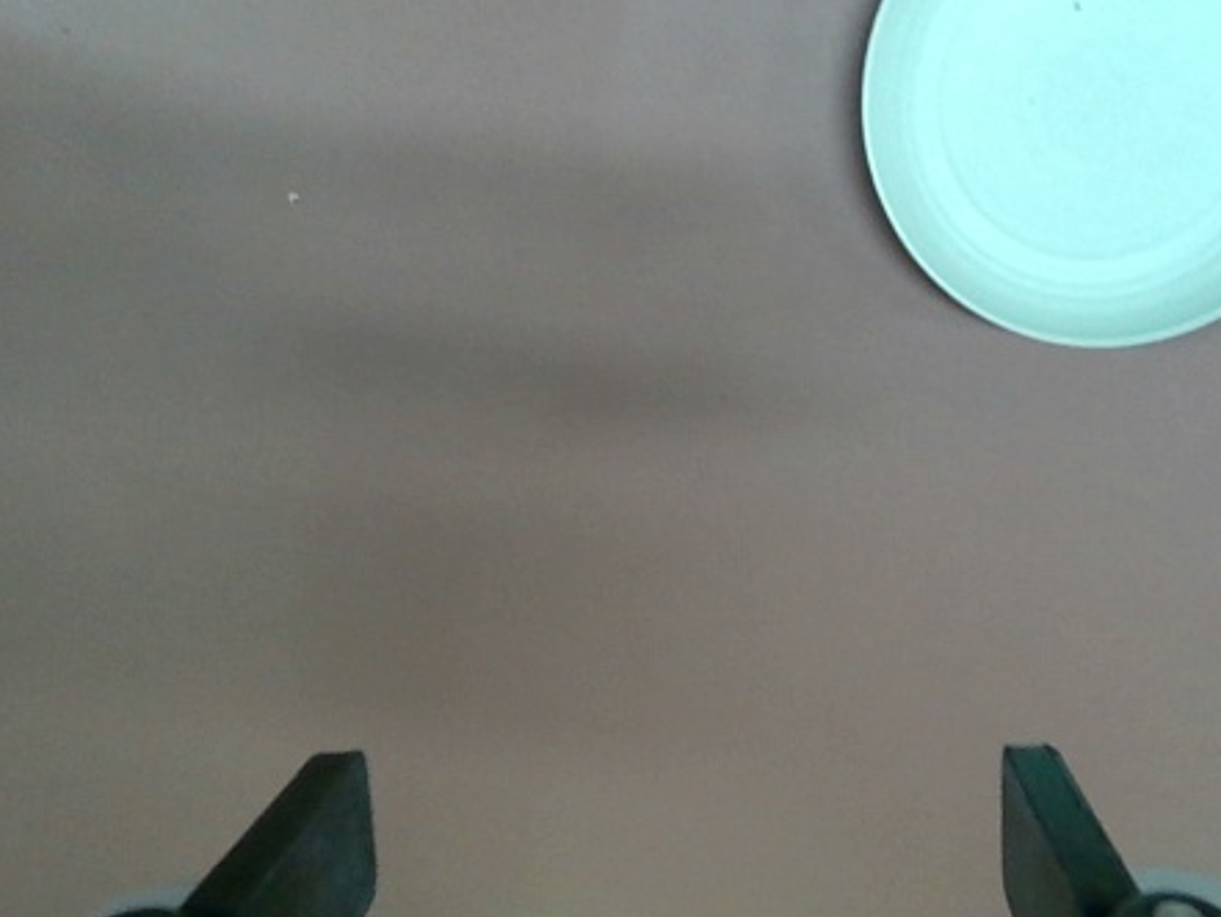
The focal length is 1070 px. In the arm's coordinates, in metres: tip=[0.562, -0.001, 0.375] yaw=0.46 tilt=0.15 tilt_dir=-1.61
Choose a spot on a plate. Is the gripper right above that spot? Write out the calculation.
Plate: at (1122, 70)
Spot straight below the gripper: (781, 316)
Error right in the image ≈ 0.156 m
Error up in the image ≈ 0.115 m
Image right, in the arm's axes = (cos(yaw), sin(yaw)) = (cos(0.46), sin(0.46)) = (0.896, 0.444)
Image up, in the arm's axes = (-sin(yaw), cos(yaw)) = (-0.444, 0.896)
Move = error right × image right + error up × image up = 0.156 × (0.896, 0.444) + 0.115 × (-0.444, 0.896) = (0.089, 0.172) m
New position = tip + move = (0.562, -0.001) + (0.089, 0.172) = (0.651, 0.171) m
Length of the move = √(0.089² + 0.172²) = 0.194 m
Lined up (within 0.02 m)? 0.194 ≥ 0.02, so no
